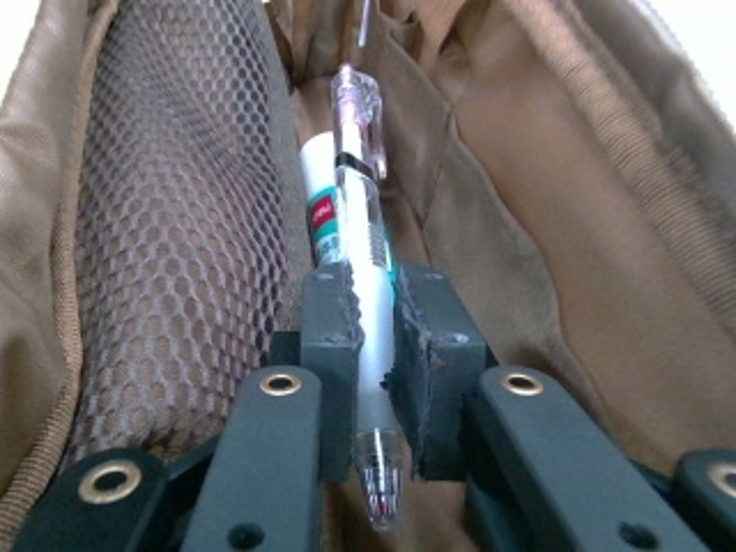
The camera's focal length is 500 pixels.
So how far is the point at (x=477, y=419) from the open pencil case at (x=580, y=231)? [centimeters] Approximately 4.1 cm.
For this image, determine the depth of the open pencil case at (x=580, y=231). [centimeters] Approximately 9.1 cm.
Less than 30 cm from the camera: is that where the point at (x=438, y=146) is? Yes.
